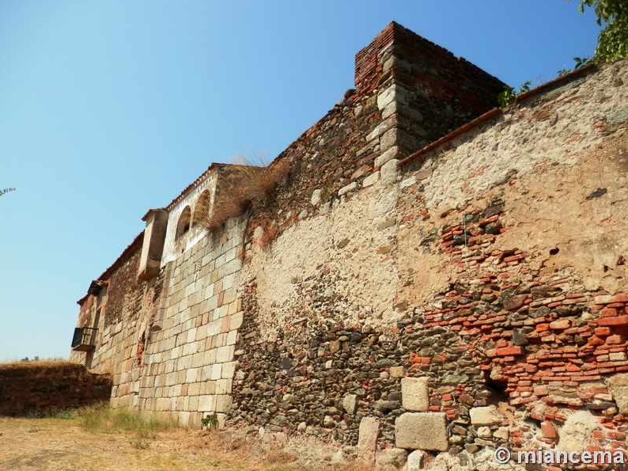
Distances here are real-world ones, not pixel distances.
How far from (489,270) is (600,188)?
3.60 feet

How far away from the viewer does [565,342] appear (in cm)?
374

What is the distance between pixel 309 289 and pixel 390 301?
1548 mm

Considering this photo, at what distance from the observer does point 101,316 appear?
1653cm

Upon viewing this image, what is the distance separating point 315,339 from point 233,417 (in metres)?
2.28

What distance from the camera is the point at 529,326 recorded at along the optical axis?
3.99 m

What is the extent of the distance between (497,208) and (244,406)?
474cm

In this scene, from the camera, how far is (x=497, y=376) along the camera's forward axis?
4096 mm

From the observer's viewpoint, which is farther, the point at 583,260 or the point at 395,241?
the point at 395,241

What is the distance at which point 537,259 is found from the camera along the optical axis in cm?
406

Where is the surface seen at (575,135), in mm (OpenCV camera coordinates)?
(2170, -828, 4102)

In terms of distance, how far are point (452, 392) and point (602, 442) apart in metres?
1.26

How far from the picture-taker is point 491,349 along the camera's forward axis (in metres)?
4.19

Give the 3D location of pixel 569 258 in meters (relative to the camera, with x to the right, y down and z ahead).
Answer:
(1.99, 0.18, 3.85)

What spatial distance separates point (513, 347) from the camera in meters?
4.05

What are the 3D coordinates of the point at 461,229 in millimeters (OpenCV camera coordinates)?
(1422, -61, 4763)

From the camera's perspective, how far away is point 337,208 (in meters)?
6.45

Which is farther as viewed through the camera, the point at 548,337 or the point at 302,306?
the point at 302,306

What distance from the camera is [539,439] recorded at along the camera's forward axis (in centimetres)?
372

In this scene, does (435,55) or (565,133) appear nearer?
(565,133)

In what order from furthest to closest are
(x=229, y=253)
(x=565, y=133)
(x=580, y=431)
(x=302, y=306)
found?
(x=229, y=253), (x=302, y=306), (x=565, y=133), (x=580, y=431)

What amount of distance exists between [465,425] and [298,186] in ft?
14.1

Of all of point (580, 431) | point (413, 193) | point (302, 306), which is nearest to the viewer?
point (580, 431)
